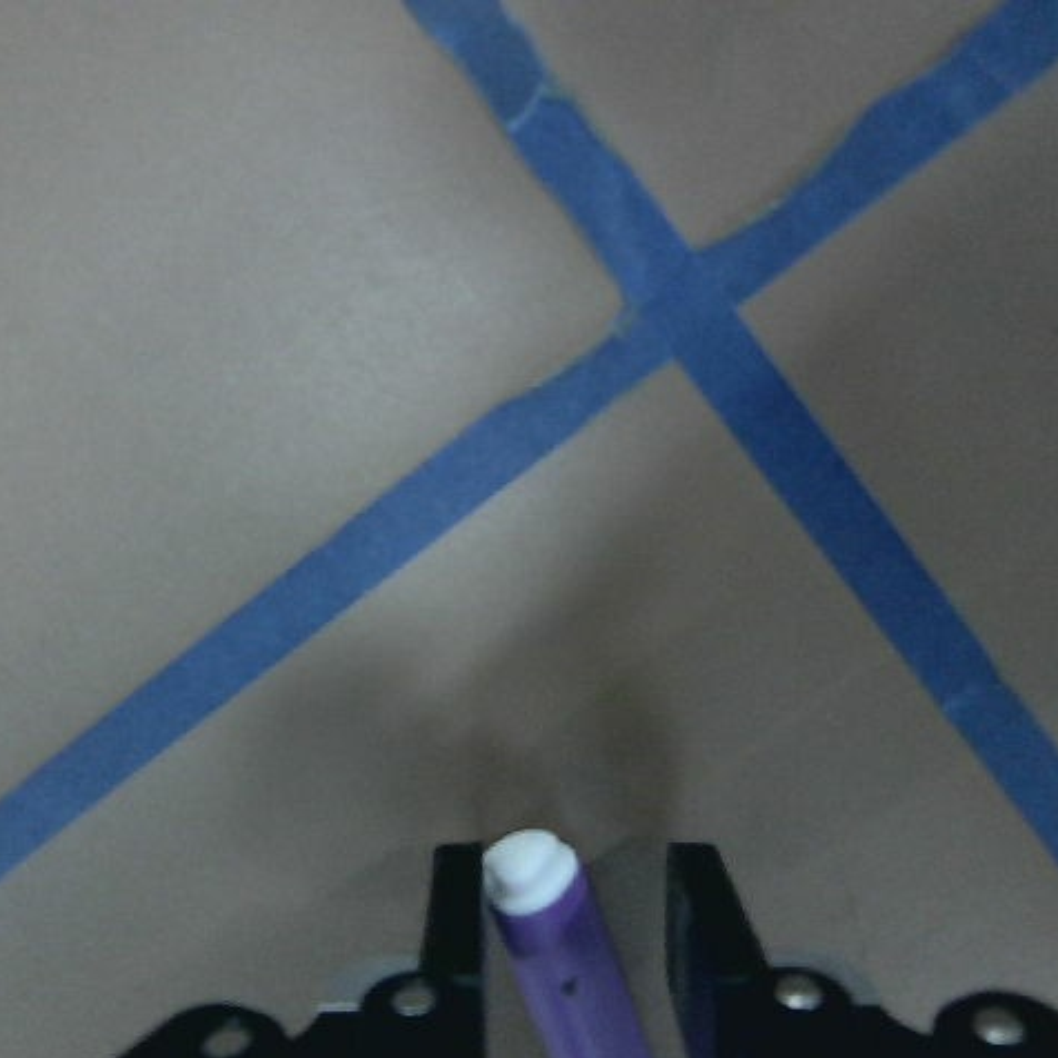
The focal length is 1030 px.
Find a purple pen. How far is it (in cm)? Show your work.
Pixel: (536, 879)
Edges: (517, 973), (609, 939)
Size in pixels = √((609 − 517)² + (973 − 939)²) = 98 px
Actual size ≈ 1.5 cm
Depth = focal length × actual size ÷ size in pixels = 1030 × 1.5 ÷ 98 = 15.8 cm
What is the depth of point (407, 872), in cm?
16.4
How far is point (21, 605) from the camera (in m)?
0.154
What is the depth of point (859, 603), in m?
0.148
